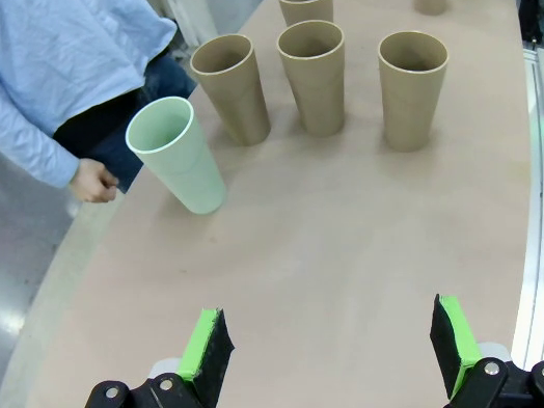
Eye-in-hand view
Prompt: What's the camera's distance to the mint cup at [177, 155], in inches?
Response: 16.5

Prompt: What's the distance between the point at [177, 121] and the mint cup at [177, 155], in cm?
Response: 7.1

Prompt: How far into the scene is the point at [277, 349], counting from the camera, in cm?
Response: 42.1

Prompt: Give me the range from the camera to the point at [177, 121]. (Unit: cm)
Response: 46.7

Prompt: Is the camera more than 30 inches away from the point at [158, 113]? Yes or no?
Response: no

